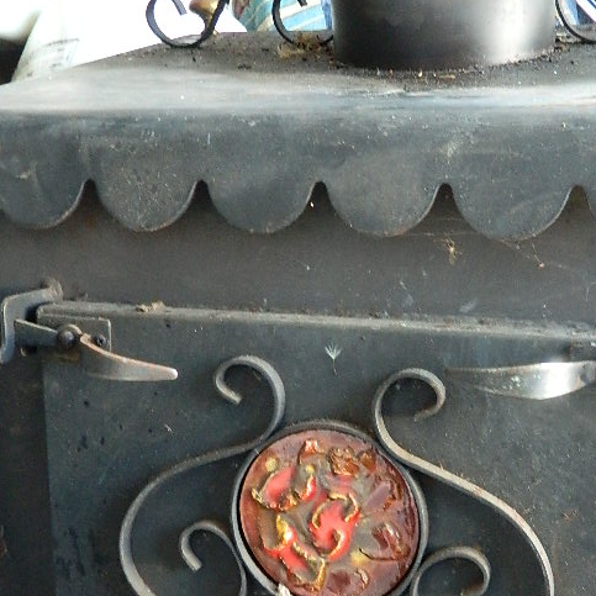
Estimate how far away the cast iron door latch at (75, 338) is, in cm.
77.6
